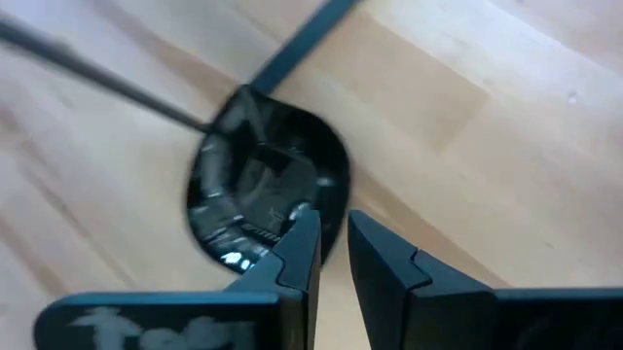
Ranking the point at column 308, row 290 and the point at column 376, row 49 by depth, the farther comes out as the point at column 376, row 49.
Ranking the point at column 24, row 170 and the point at column 452, row 141 by depth, the farther comes out as the point at column 24, row 170.
Ranking the point at column 189, row 27 and the point at column 499, row 80 by depth, the farther comes out as the point at column 189, row 27.
The depth at the point at column 132, row 66 is 21.4 cm.
Straight-line distance, the point at column 499, row 80 to the point at column 452, row 141: 4.2 cm.
